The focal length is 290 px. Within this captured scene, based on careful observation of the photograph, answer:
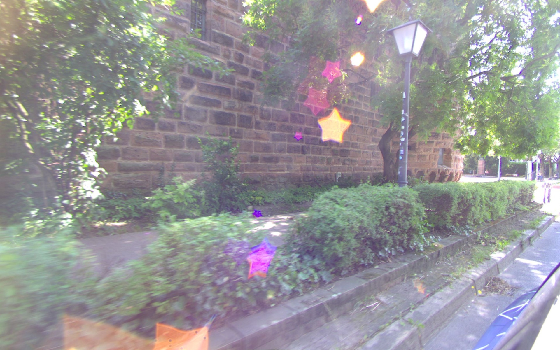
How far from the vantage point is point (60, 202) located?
4817 millimetres

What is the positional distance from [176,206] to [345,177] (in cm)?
976

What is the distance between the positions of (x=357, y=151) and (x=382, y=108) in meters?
8.50

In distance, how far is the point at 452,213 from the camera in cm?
506

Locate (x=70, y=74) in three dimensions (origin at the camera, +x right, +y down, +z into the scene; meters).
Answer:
(-2.76, -1.25, 3.88)

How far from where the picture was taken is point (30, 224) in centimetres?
455

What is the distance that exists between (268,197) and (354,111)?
25.8 feet

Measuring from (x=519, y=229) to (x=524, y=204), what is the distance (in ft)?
13.4

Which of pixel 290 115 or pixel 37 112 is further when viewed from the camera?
pixel 290 115

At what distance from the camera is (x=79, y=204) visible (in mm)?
5420

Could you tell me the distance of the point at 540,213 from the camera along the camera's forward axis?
902 centimetres

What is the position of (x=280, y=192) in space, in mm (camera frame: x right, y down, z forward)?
(149, 717, 10341)

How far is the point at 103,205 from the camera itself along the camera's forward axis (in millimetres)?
6309

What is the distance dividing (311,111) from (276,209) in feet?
18.5

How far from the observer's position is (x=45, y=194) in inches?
200

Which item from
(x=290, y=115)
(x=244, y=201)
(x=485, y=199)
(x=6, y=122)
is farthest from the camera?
(x=290, y=115)

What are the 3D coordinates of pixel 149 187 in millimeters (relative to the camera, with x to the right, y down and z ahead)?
(-3517, 416, 8056)

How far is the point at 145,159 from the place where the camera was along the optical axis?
7973 millimetres

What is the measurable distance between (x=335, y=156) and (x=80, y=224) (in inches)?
422

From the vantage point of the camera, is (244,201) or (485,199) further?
(244,201)

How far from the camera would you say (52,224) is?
4.63 metres

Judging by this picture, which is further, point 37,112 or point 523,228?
point 523,228

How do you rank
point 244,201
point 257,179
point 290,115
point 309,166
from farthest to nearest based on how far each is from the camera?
1. point 309,166
2. point 290,115
3. point 257,179
4. point 244,201
